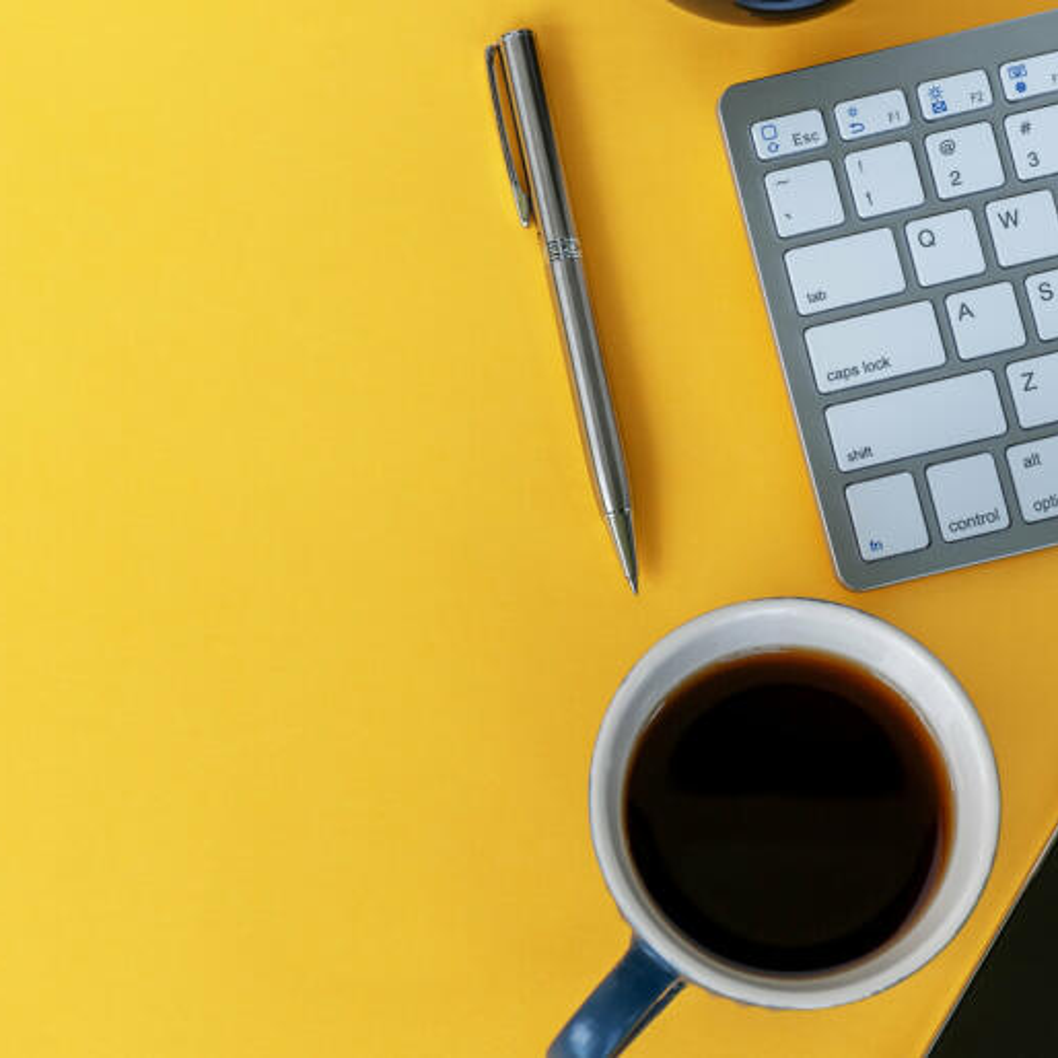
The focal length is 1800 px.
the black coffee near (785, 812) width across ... 0.070 m
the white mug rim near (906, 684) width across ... 0.083 m
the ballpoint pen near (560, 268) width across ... 0.008 m
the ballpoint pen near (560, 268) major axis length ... 0.132 m
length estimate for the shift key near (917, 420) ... 0.039 m
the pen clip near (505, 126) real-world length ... 0.044 m
